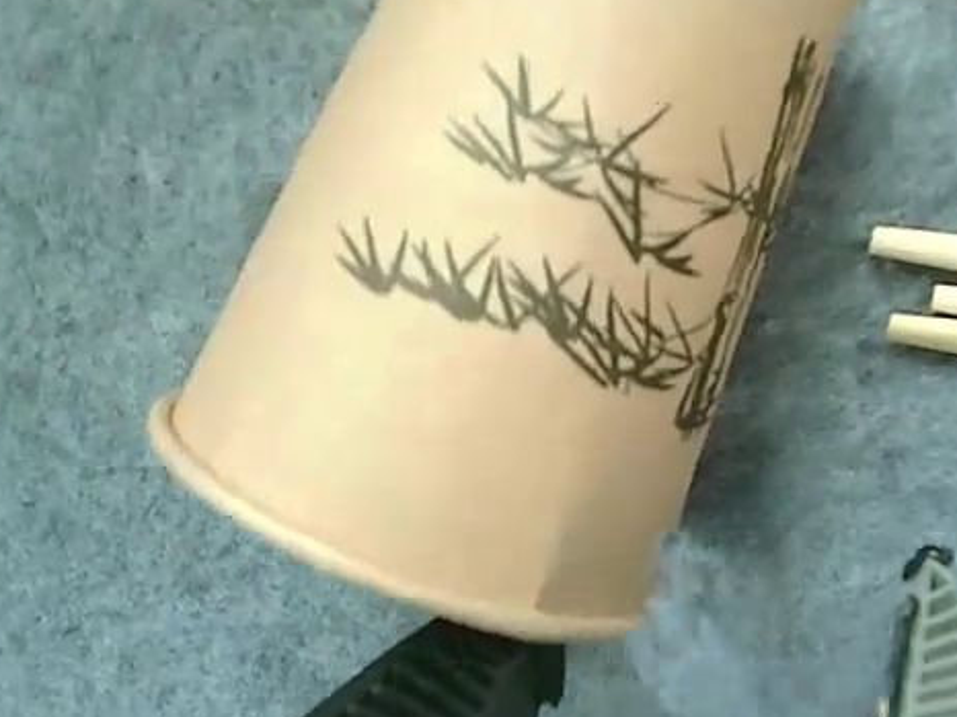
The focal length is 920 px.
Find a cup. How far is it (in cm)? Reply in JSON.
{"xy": [534, 272], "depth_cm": 10.0}
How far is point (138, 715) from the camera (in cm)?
20.7
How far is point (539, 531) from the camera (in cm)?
10.6
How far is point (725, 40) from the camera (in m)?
0.10
